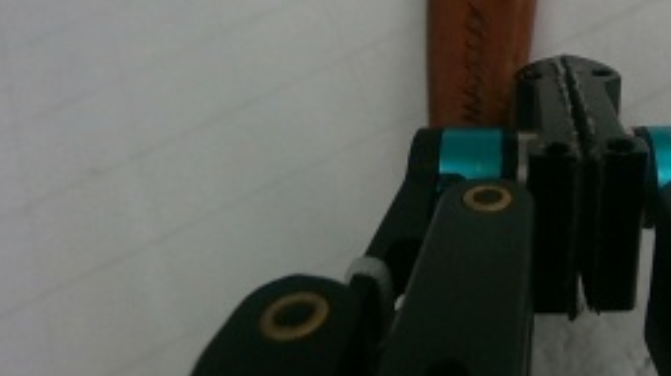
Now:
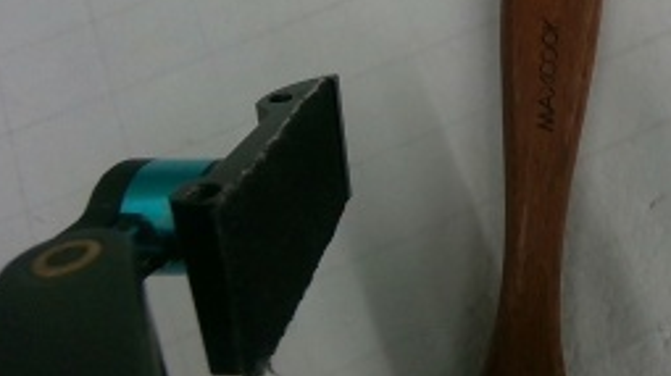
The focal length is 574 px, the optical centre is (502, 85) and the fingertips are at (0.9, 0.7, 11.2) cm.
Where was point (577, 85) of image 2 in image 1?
[508, 71]
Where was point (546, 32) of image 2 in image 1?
[470, 17]
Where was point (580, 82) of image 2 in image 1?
[511, 68]
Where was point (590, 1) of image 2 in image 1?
out of view
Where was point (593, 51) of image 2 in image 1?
[528, 36]
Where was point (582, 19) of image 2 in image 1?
[512, 1]
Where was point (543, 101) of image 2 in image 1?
[468, 90]
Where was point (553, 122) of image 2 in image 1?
[481, 112]
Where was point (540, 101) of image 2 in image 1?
[465, 90]
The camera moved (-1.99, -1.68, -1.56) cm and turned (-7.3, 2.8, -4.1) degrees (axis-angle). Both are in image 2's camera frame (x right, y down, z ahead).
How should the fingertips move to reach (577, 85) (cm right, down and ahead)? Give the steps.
Same point in image 1: (508, 71)
Lens distortion: small
Without the rotation = (508, 71) rotated by (7.3, -2.8, 4.1) degrees = (483, -3)
Parallax in x = 483 - 577 = -94 px
Pixels from centre = 483 - 502 = -19 px
Depth = (focal length × move right - pixels from centre × move ahead) / parallax = (574 × (-1.99) - (-19) × (-1.56)) / (-94) = (-1142.26 - 29.64) / (-94) = -1171.9 / (-94) = 12.5 cm
Right of the camera = (x - centre x) × depth / focal length = (577 - 502) × 12.5 / 574 = 1.6 cm
Down from the camera = (y - centre y) × depth / focal length = (85 - 85) × 12.5 / 574 = 0.0 cm
Offset = (right, down, depth) - fingertips = (1.6, 0.0, 12.5) - (0.9, 0.7, 11.2) = (0.7, -0.7, 1.3) cm
Between the fingers? maybe
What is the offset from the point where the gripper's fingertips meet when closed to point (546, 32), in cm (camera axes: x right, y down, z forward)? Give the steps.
Same point in image 1: (470, 17)
Lens distortion: small
Without the rotation = (470, 17) rotated by (7.3, -2.8, 4.1) degrees = (448, -62)
Parallax in x = 448 - 546 = -98 px
Pixels from centre = 448 - 502 = -54 px
Depth = (focal length × move right - pixels from centre × move ahead) / parallax = (574 × (-1.99) - (-54) × (-1.56)) / (-98) = (-1142.26 - 84.24) / (-98) = -1226.5 / (-98) = 12.5 cm
Right of the camera = (x - centre x) × depth / focal length = (546 - 502) × 12.5 / 574 = 1.0 cm
Down from the camera = (y - centre y) × depth / focal length = (32 - 85) × 12.5 / 574 = -1.2 cm
Offset = (right, down, depth) - fingertips = (1.0, -1.2, 12.5) - (0.9, 0.7, 11.2) = (0.1, -1.9, 1.3) cm
Between the fingers? no
